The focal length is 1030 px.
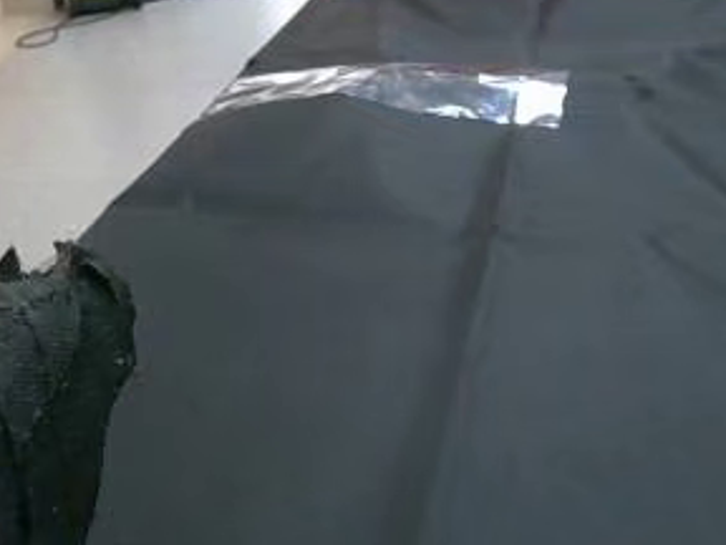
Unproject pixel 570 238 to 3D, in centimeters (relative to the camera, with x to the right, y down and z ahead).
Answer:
(7.0, -1.2, 34.1)

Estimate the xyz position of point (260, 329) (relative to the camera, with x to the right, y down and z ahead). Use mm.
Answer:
(-30, 16, 303)

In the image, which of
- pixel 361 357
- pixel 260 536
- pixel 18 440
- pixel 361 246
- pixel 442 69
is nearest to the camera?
pixel 18 440

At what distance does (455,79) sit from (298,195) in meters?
0.14

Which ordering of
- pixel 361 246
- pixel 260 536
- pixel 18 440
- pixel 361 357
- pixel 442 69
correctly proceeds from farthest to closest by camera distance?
pixel 442 69 → pixel 361 246 → pixel 361 357 → pixel 260 536 → pixel 18 440

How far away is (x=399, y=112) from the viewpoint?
1.465 ft

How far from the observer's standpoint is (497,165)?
1.296ft

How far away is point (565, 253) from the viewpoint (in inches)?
13.09

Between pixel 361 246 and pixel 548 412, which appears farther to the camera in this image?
pixel 361 246

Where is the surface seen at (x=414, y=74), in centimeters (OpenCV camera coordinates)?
(2.5, -9.7, 48.9)

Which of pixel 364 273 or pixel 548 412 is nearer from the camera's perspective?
pixel 548 412

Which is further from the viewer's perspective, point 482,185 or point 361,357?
point 482,185

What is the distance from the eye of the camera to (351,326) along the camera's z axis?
11.88 inches

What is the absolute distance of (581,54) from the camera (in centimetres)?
50.9

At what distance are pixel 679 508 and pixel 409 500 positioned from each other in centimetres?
6.1

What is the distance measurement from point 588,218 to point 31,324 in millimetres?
290

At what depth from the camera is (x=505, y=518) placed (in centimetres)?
23.3

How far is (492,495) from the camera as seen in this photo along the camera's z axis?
0.24m

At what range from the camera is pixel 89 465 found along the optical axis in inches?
3.53

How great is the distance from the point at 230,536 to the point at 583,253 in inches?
6.14

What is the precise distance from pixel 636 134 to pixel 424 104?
3.73 inches

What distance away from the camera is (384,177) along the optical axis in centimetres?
38.8

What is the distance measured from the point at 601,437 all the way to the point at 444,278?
8.5cm
